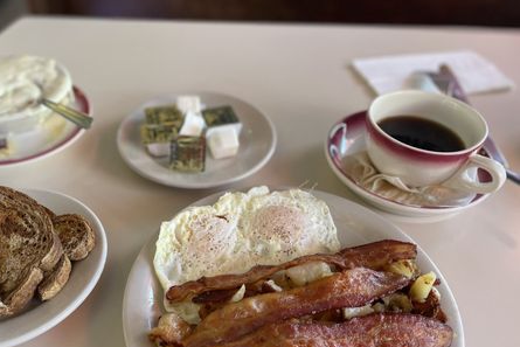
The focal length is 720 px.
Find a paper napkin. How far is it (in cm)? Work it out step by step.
Location: (413, 63)
Edge pixels: (354, 68), (513, 83)
Size in pixels = sqrt((513 - 354)**2 + (83 - 68)**2) = 160 px
Physical size ~ 16.6 cm
Depth = focal length * physical size / size in pixels = 720 * 16.6 / 160 = 74.7 cm
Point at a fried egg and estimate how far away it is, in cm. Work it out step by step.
Location: (242, 235)
Edge pixels: (156, 254), (331, 216)
Size in pixels = sqrt((331 - 156)**2 + (254 - 216)**2) = 179 px
Physical size ~ 13.4 cm
Depth = focal length * physical size / size in pixels = 720 * 13.4 / 179 = 53.9 cm
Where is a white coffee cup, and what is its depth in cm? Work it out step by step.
Location: (427, 159)
Edge pixels: (367, 116), (505, 174)
Size in pixels = sqrt((505 - 367)**2 + (174 - 116)**2) = 150 px
Physical size ~ 11.9 cm
Depth = focal length * physical size / size in pixels = 720 * 11.9 / 150 = 57.1 cm
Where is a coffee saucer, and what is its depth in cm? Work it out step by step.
Location: (354, 145)
Edge pixels: (327, 137), (443, 219)
Size in pixels = sqrt((443 - 327)**2 + (219 - 137)**2) = 142 px
Physical size ~ 12.2 cm
Depth = focal length * physical size / size in pixels = 720 * 12.2 / 142 = 61.9 cm
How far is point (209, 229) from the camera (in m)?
0.537
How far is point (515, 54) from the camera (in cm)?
78.3
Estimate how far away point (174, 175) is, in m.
0.596
